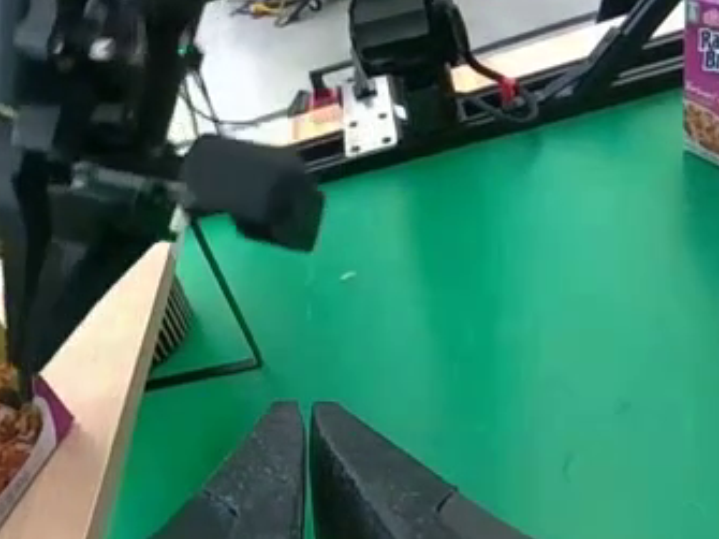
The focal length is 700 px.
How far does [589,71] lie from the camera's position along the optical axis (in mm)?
650

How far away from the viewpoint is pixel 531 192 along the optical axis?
59.0 centimetres

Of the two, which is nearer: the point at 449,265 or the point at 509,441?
the point at 509,441

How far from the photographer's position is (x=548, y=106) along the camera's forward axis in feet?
2.16

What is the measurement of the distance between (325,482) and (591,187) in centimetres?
52.6

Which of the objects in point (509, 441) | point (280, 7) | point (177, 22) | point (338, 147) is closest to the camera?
point (177, 22)

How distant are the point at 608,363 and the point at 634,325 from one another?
0.116 feet

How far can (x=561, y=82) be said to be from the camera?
0.66m

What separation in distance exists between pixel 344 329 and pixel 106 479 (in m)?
0.27

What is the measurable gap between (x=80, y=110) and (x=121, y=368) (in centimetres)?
13.1

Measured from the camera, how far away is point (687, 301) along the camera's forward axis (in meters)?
0.46

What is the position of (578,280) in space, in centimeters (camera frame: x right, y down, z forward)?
(14.4, 0.8, 49.8)

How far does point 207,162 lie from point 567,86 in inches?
19.83

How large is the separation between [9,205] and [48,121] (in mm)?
37

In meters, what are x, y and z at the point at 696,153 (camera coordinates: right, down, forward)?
(0.247, -0.085, 0.571)

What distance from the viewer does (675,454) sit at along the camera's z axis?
15.01 inches

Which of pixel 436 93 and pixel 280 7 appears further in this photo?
pixel 280 7

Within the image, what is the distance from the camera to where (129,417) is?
0.966ft

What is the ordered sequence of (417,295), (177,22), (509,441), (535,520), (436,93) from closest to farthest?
1. (177,22)
2. (535,520)
3. (509,441)
4. (417,295)
5. (436,93)

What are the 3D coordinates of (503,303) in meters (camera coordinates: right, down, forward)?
(0.095, 0.024, 0.499)

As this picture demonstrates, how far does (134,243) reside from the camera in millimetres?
272

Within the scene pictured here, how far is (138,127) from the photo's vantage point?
248 millimetres
